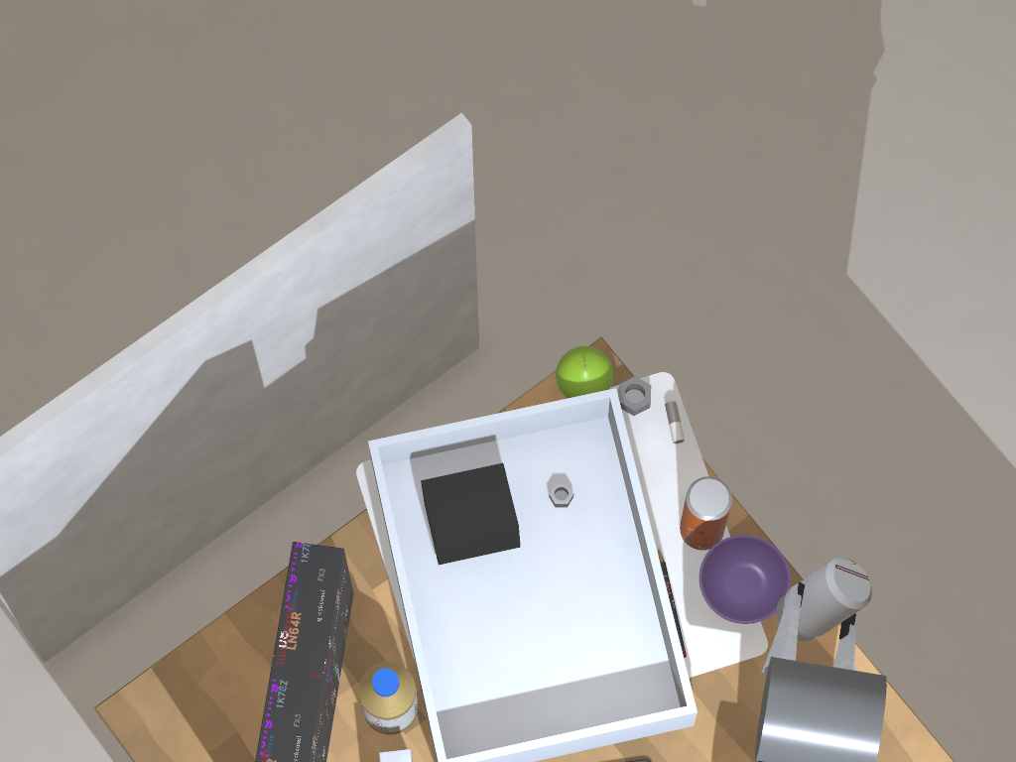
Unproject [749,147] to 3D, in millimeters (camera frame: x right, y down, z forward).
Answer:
(364, -352, 4200)

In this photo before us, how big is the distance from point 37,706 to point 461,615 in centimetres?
90.1

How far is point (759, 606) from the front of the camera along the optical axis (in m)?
3.283

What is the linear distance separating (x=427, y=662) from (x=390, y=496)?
20.8cm

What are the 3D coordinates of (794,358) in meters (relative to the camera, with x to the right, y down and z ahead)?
(0.420, -0.033, 4.090)

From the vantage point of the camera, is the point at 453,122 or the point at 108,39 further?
the point at 108,39

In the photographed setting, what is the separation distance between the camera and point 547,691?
10.677 ft

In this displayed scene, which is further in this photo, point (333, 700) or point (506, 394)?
point (506, 394)

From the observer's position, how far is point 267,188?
4.180 m

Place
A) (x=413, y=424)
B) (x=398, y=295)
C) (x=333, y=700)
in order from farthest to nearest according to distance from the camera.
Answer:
(x=413, y=424), (x=398, y=295), (x=333, y=700)

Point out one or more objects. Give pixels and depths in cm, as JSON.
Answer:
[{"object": "battery", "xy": [674, 422], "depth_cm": 335.0}, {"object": "bowl", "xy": [744, 578], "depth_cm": 329.7}]

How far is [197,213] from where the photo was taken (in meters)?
4.166

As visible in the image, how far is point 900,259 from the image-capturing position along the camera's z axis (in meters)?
4.140

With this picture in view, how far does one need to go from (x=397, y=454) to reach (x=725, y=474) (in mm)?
841

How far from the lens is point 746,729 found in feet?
10.637

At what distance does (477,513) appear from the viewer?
128.06 inches

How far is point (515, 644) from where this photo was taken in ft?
10.736

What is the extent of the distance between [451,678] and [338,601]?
0.207m
